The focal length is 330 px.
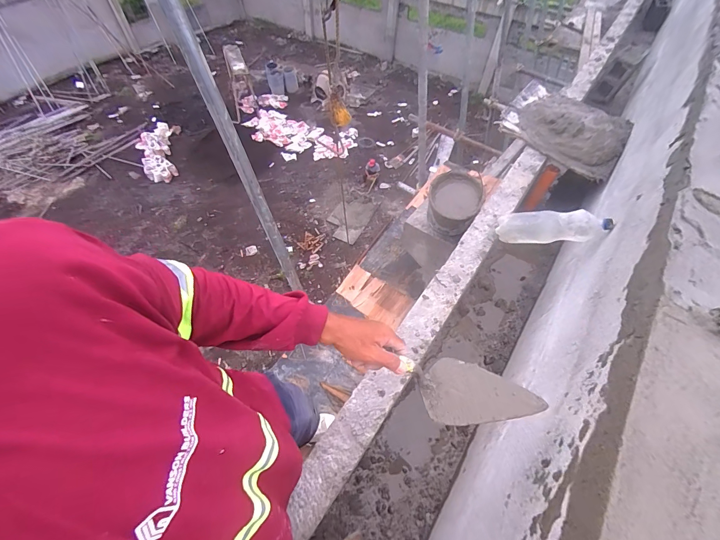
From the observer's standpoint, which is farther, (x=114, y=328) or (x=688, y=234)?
(x=688, y=234)

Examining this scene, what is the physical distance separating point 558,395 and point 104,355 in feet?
2.20

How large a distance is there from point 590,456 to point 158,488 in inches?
18.08

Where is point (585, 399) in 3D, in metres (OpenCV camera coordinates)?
(0.336, 0.193, 0.498)

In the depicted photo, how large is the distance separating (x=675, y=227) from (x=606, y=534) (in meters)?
0.50

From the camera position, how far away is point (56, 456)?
0.541ft

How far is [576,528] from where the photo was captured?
357 millimetres

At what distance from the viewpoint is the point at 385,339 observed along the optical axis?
1.643 ft

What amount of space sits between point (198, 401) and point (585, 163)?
1546 mm

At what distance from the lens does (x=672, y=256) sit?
0.51 meters

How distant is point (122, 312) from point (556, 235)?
40.67 inches

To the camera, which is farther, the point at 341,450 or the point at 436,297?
the point at 436,297

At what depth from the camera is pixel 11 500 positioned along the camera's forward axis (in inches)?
5.85

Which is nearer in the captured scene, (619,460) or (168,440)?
(168,440)

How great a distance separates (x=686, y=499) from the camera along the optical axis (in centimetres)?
33.5

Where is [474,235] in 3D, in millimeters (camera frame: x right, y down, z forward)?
(368, -112, 1075)

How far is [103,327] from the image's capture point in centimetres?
20.0

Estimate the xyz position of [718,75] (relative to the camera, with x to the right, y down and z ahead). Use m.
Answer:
(0.916, -0.496, 0.852)

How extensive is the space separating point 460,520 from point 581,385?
1.348ft

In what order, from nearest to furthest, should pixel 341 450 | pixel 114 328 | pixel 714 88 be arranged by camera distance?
pixel 114 328
pixel 341 450
pixel 714 88

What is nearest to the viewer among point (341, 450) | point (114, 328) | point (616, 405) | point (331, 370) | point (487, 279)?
point (114, 328)

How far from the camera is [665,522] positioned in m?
0.33

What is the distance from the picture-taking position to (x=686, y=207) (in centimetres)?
57.6
